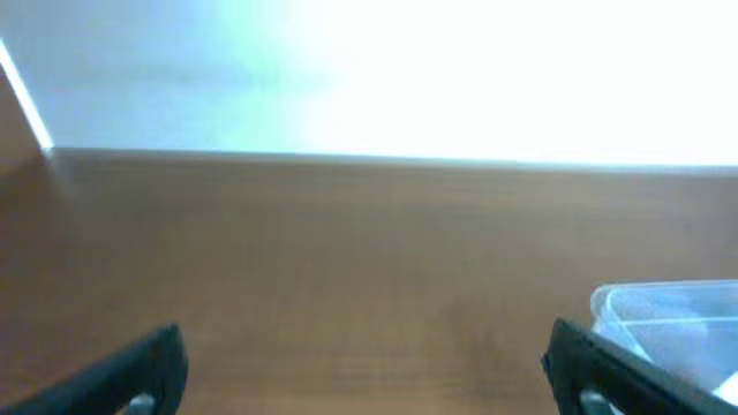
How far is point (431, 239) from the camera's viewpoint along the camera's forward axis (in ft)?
1.49

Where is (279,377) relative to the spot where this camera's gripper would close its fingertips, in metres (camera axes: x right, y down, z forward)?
(-0.071, 0.100, 0.200)

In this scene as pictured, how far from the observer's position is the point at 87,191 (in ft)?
1.72

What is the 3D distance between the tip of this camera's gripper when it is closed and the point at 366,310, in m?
0.27

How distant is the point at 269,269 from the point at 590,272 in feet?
1.15

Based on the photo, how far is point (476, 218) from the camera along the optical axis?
49.2cm

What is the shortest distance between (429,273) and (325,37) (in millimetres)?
374

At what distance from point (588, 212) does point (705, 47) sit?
1.014ft

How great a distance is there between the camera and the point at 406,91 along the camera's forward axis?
0.58 m

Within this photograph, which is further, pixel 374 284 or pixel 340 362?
pixel 374 284

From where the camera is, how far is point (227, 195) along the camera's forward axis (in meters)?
0.53

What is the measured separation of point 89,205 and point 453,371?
0.50 m

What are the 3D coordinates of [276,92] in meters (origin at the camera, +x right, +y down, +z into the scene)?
(-0.147, -0.182, 0.587)

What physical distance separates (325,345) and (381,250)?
0.14 metres

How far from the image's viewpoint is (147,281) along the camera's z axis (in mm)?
379

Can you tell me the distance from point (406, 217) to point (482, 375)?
231 mm

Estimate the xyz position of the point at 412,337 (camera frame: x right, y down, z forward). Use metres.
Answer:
(0.037, 0.113, 0.330)

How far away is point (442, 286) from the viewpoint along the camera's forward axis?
0.39 metres

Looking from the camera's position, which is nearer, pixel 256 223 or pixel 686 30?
pixel 256 223

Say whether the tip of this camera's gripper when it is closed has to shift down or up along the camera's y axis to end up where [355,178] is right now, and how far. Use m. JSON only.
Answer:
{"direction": "up", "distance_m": 0.081}

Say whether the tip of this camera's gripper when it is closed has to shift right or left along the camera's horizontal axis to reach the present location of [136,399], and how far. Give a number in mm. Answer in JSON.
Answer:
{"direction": "left", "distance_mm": 47}

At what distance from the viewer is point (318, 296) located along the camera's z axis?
36.9 cm

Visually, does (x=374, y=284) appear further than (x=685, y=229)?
No

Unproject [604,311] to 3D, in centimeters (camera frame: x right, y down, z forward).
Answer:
(15.2, 6.7, 24.0)

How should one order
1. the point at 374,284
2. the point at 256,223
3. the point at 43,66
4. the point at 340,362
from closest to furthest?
the point at 340,362 → the point at 374,284 → the point at 256,223 → the point at 43,66

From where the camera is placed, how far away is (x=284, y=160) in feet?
2.04

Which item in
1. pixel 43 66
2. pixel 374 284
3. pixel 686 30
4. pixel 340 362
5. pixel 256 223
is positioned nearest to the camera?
pixel 340 362
